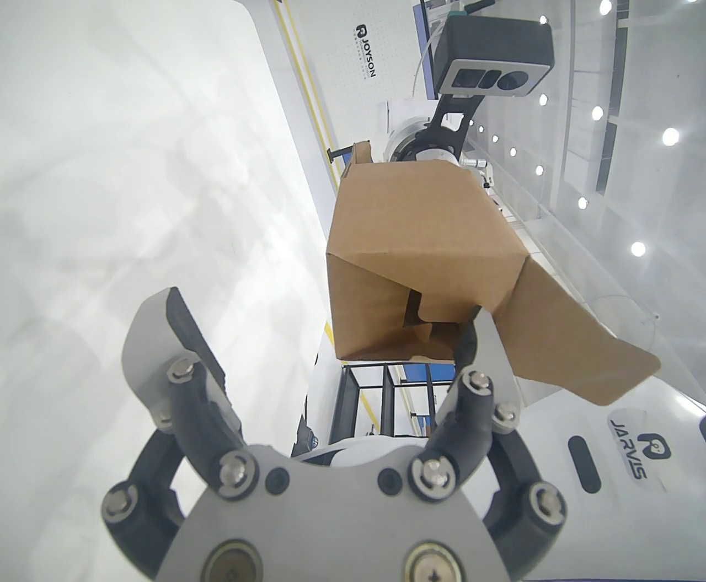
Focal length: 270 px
Give me the range from the camera to point column 270, row 57. Round it.
about 1.90 meters
What distance separates point column 514, row 164 from the camera? Round it.
about 5.25 meters
Which has the lower depth value, point column 375, row 291 or point column 295, row 351?
point column 375, row 291
